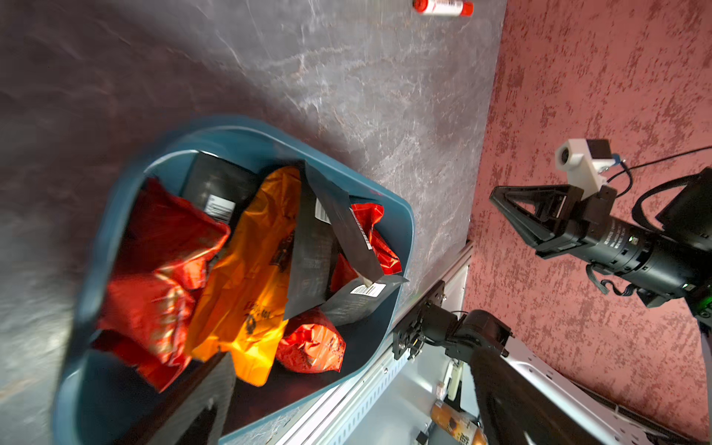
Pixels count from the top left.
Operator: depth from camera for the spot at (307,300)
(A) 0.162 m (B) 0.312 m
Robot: A
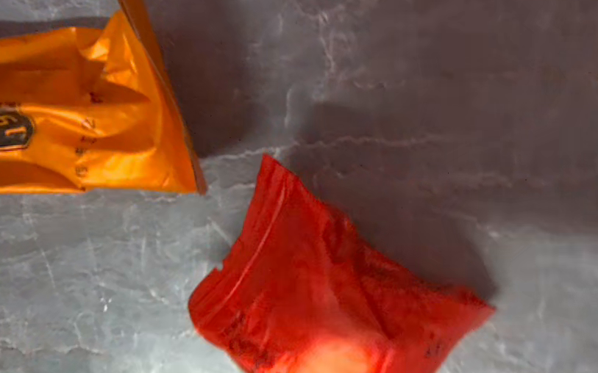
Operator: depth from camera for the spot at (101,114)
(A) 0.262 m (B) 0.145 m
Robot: B
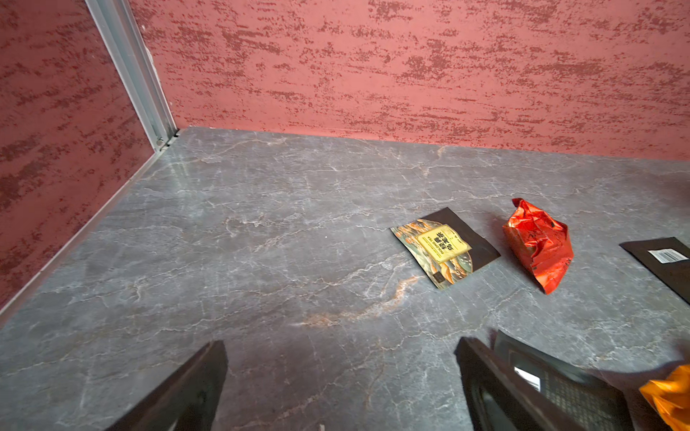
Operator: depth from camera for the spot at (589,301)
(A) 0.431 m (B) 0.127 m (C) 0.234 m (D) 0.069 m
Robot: C
